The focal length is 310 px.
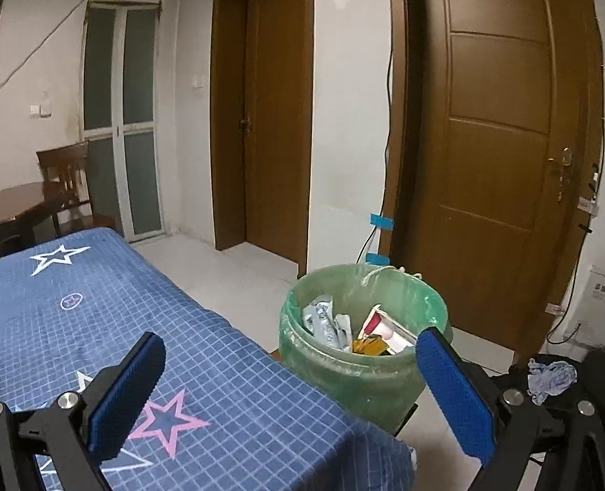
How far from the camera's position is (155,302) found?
0.363m

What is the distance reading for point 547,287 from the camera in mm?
1152

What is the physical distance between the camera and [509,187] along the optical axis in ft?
3.898

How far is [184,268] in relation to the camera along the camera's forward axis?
2.156 meters

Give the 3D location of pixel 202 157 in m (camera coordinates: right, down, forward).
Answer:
(-0.769, -0.686, 2.237)

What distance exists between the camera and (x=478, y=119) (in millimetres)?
1195

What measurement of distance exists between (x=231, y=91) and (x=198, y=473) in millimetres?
2320

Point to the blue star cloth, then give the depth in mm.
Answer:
(55, 300), 344 mm

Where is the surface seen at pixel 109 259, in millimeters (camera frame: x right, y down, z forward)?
(-352, 23, 481)

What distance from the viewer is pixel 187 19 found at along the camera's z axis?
1919 millimetres

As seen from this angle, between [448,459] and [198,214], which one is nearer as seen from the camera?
[448,459]

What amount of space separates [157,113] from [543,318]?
2996 mm

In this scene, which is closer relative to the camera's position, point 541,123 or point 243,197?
point 541,123

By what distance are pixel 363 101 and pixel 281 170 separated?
911mm

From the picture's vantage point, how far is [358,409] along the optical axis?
1.115ft

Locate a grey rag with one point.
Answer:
(550,377)

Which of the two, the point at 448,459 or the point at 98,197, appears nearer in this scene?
the point at 448,459

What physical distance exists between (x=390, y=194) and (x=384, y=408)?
1178mm

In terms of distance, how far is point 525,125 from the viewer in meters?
1.048
